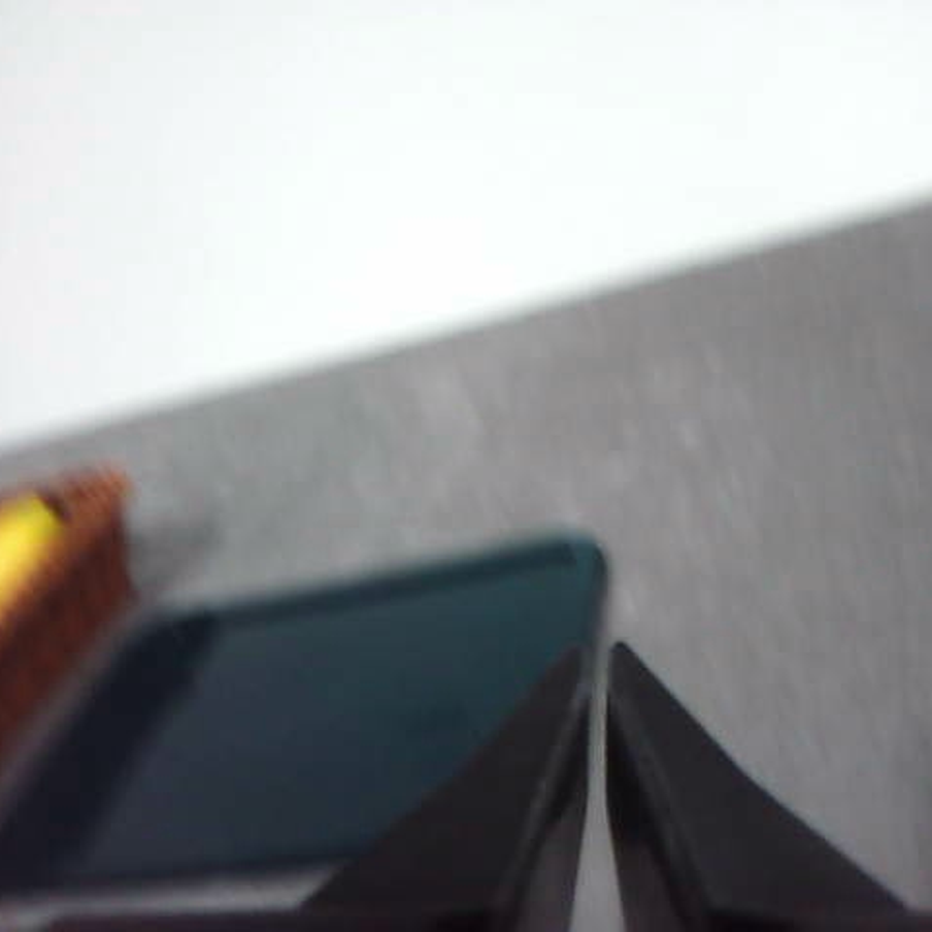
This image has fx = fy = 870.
[request] Current distance from fingertips to the dark tray at pixel (286, 727)?
A: 0.297m
B: 0.167m
[reply] A
